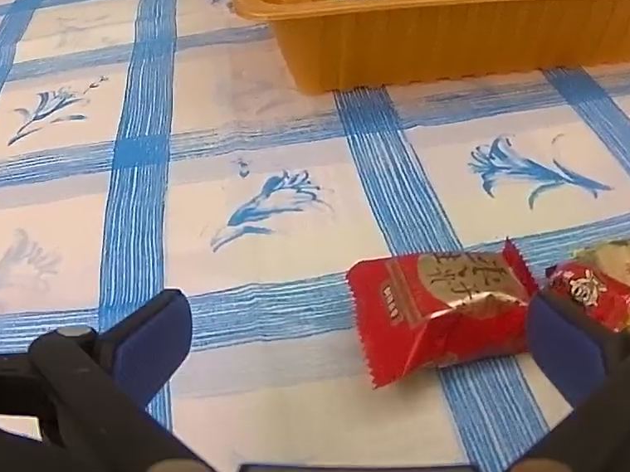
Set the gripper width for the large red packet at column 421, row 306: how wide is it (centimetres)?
About 3.6 cm.
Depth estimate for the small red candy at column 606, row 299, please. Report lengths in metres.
About 0.194 m.
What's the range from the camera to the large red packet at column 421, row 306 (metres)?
About 0.182 m.
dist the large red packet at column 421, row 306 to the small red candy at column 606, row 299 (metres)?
About 0.066 m.
